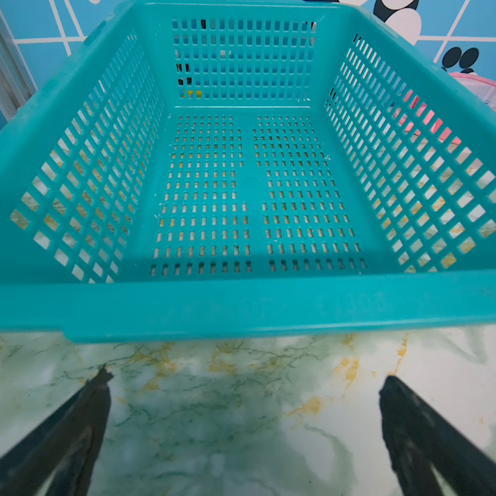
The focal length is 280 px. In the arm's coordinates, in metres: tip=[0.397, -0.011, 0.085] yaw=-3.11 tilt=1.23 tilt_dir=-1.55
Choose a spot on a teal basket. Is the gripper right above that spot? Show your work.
Teal basket: pixel (216, 309)
Going straight down, the gripper lands at: (236, 435)
Offset right in the image ≈ -0.008 m
Offset up in the image ≈ 0.013 m
Image right, in the arm's axes = (cos(yaw), sin(yaw)) = (cos(-3.11), sin(-3.11)) = (-1.000, -0.032)
Image up, in the arm's axes = (-sin(yaw), cos(yaw)) = (0.032, -1.000)
Move = offset right × image right + offset up × image up = -0.008 × (-1.000, -0.032) + 0.013 × (0.032, -1.000) = (0.008, -0.013) m
New position = tip + move = (0.397, -0.011) + (0.008, -0.013) = (0.405, -0.024) m
Distance to move = √(0.008² + (-0.013)²) = 0.015 m
Lined up (within 0.02 m)? 0.015 < 0.02, so yes
